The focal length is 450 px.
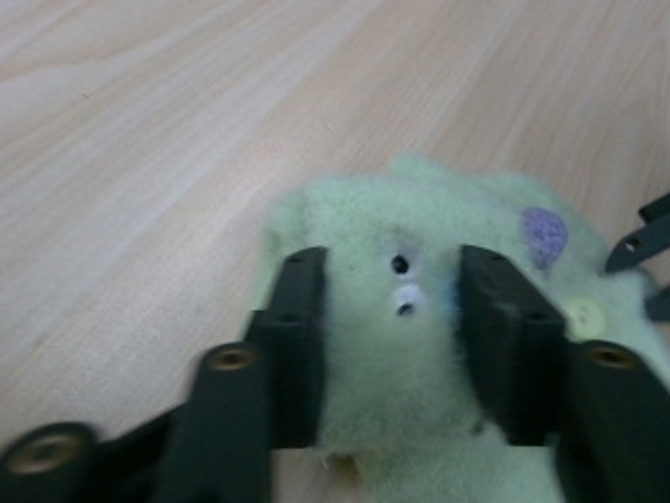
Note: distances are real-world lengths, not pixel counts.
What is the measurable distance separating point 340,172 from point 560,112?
0.369ft

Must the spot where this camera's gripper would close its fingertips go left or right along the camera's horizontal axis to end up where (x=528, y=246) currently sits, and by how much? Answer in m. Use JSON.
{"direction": "right", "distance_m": 0.030}

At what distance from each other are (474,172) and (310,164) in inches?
2.48

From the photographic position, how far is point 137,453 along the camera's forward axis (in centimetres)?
6.3

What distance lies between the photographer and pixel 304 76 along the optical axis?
171mm

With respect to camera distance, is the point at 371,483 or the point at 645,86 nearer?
the point at 371,483

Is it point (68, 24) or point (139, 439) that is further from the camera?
point (68, 24)

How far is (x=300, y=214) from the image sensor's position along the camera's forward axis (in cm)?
12.4

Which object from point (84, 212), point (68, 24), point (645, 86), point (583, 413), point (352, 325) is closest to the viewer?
point (583, 413)

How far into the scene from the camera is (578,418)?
60mm

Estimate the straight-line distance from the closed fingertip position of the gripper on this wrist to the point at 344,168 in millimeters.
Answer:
58

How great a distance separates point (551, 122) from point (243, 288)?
15.1 cm

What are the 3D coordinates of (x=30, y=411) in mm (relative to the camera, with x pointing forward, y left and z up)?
(106, 70, -37)

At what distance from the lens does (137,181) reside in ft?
0.450

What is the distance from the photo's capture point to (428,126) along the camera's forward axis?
175mm

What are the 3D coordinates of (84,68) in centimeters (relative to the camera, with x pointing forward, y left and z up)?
(15.0, 8.1, 6.0)

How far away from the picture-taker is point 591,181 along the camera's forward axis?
18.4 cm

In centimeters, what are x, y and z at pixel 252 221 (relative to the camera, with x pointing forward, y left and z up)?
(14.0, 2.5, 0.9)

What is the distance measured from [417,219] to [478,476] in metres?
0.059

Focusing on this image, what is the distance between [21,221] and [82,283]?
0.025 m

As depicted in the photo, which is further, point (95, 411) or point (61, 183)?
point (61, 183)

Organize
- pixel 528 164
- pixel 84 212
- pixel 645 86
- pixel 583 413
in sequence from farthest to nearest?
pixel 645 86
pixel 528 164
pixel 84 212
pixel 583 413

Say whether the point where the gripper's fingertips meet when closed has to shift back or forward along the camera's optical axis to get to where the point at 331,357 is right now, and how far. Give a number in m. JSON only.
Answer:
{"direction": "back", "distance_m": 0.021}

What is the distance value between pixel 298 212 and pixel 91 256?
0.057 metres

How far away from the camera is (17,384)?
0.355 ft

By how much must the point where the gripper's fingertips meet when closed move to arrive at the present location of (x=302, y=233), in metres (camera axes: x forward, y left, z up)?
(0.003, 0.023, 0.011)

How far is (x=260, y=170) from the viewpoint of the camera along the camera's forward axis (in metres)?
0.149
